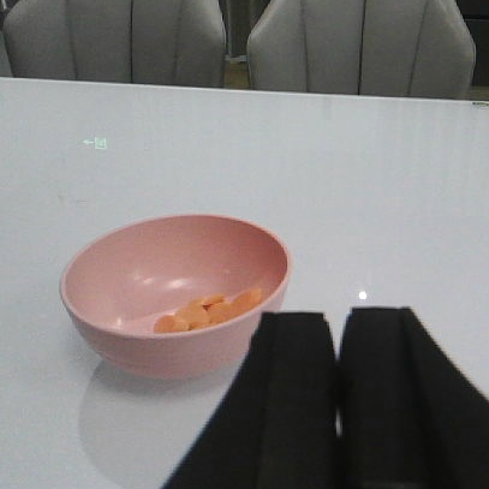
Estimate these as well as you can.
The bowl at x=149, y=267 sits 38.0 cm from the camera.
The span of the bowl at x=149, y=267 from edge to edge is 12.2 cm.
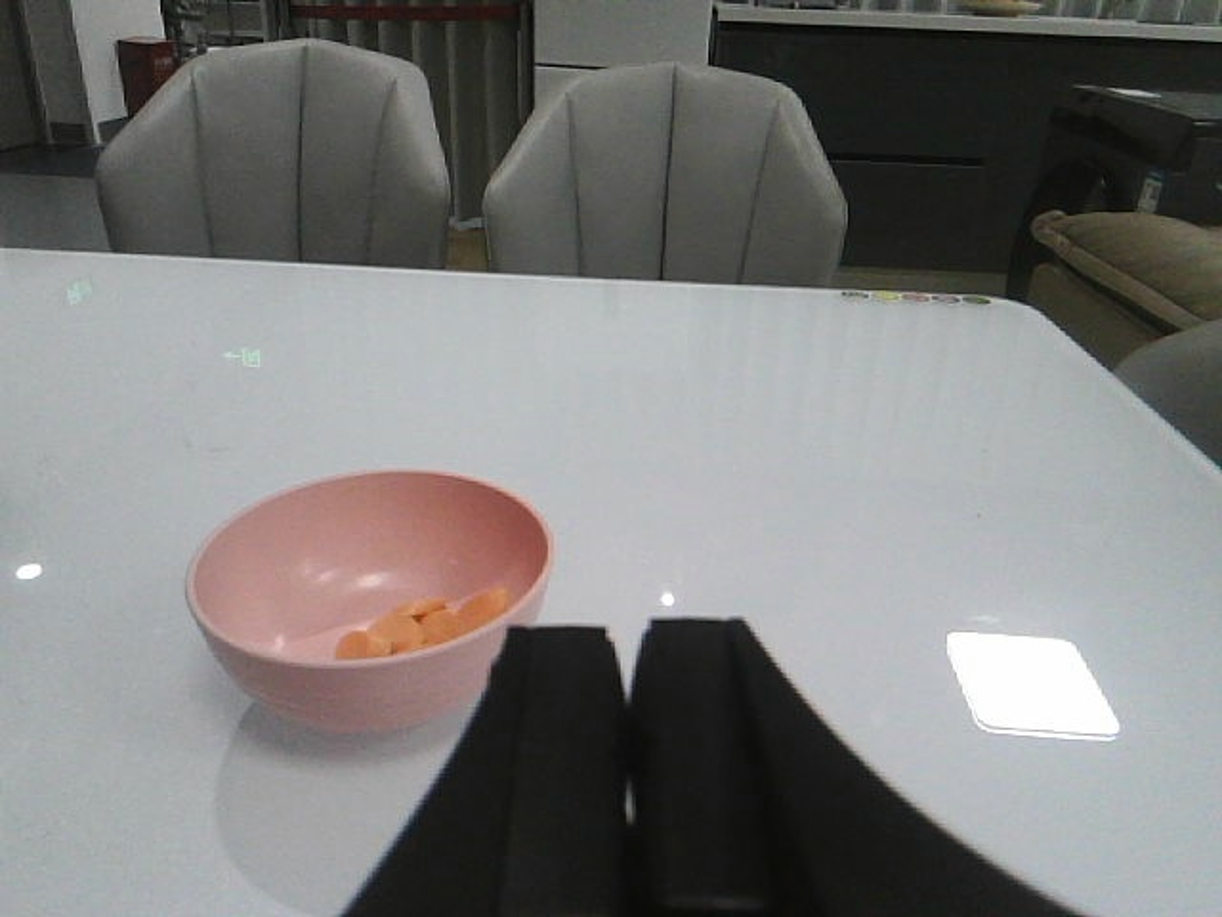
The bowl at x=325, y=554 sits 37.6 cm from the camera.
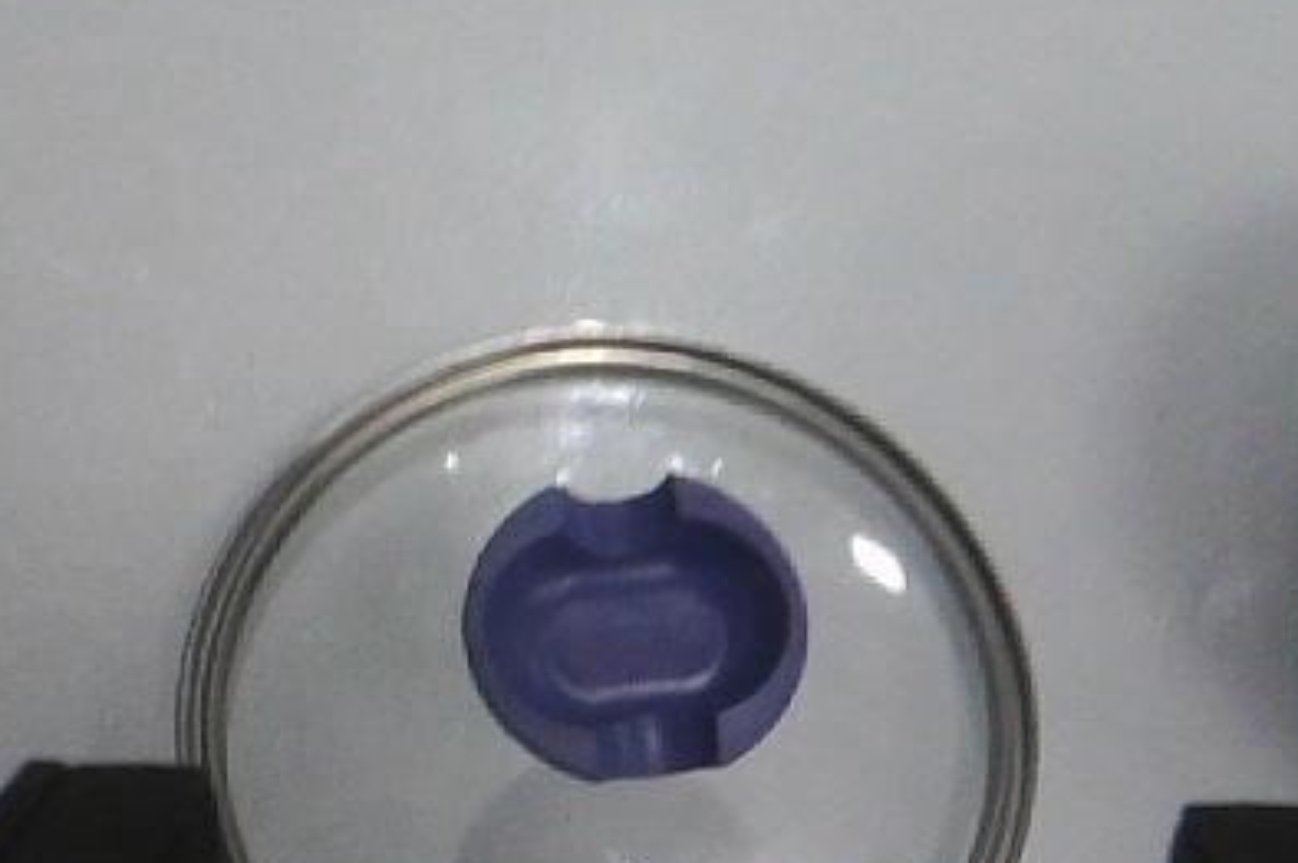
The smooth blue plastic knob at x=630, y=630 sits 28.8 cm from the camera.
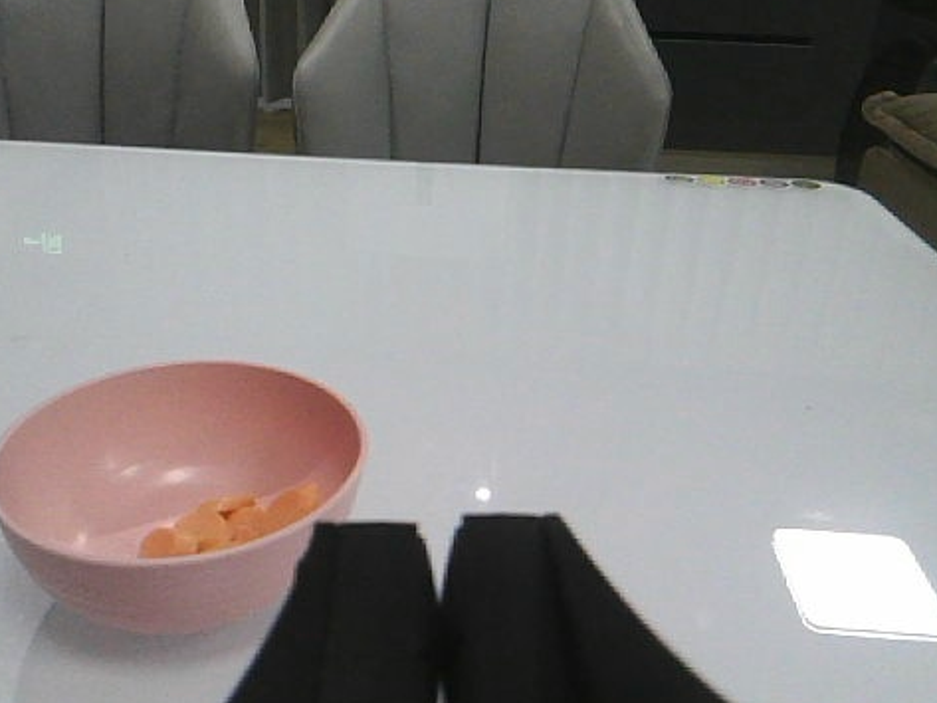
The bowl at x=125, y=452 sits 38.0 cm from the camera.
